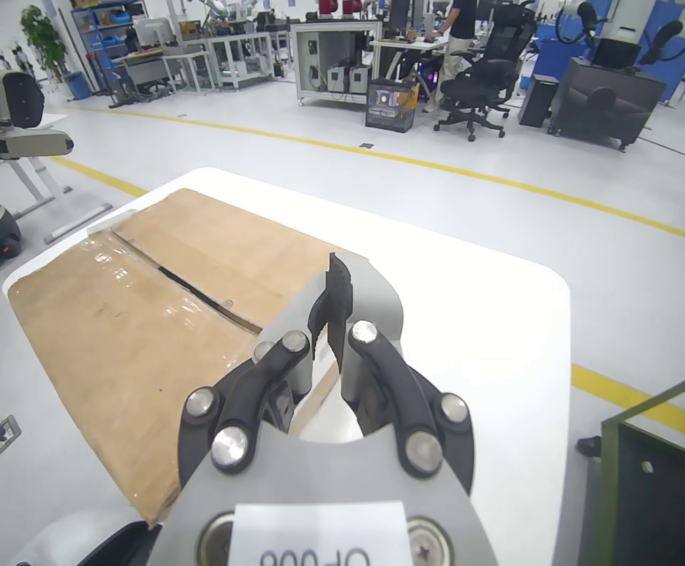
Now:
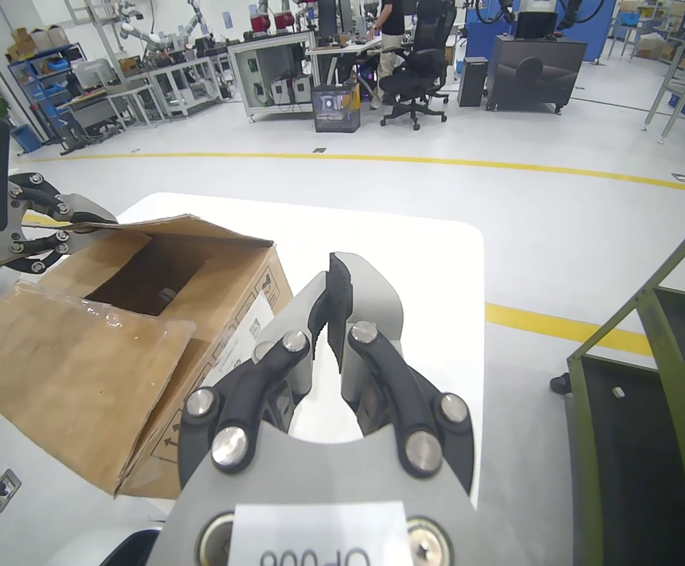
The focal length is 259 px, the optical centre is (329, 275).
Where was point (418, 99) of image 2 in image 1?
[477, 110]
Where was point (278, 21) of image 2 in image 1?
[346, 6]
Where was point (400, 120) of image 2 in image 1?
[454, 128]
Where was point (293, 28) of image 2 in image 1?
[360, 15]
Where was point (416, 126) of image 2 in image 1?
[471, 137]
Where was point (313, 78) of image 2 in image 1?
[373, 70]
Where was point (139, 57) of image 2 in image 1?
[199, 22]
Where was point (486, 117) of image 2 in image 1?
[547, 140]
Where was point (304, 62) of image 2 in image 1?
[364, 52]
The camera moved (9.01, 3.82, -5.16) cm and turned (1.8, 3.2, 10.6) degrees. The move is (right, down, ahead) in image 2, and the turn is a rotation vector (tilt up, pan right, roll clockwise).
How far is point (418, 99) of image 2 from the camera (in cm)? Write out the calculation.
In image 1: (477, 110)
Lens distortion: too large to triangulate
Depth by eye ≈ 286.0 cm
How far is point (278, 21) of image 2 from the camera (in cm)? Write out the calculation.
In image 1: (346, 6)
Lens distortion: too large to triangulate
Depth by eye ≈ 317.2 cm
